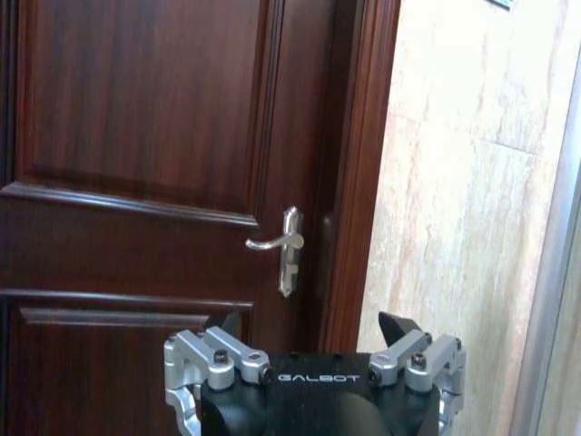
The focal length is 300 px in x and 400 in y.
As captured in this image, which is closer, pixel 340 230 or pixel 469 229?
pixel 340 230

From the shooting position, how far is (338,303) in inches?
21.48

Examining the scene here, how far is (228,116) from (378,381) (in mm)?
518

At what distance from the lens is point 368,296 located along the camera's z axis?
58.2 centimetres

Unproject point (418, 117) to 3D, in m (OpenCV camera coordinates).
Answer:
(0.242, -0.155, 0.574)

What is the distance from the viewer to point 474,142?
615 millimetres

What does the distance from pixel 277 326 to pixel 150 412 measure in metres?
0.282

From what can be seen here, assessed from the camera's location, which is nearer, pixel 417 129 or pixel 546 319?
pixel 417 129

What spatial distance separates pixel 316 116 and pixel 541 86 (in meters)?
0.512

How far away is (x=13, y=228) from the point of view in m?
0.497

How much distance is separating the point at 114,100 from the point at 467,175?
2.294 feet

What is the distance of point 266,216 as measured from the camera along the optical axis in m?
0.606

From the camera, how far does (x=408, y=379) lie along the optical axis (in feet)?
0.416

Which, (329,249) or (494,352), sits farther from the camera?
(494,352)

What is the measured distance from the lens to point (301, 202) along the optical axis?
2.031 ft

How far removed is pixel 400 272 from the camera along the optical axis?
0.596m

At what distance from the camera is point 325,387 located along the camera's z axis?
4.94 inches

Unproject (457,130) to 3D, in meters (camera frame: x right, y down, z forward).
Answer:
(0.332, -0.143, 0.601)

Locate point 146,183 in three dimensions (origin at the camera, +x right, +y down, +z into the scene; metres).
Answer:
(-0.277, -0.055, 0.547)

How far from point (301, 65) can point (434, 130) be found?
0.283 m

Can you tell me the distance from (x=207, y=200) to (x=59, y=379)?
0.364m
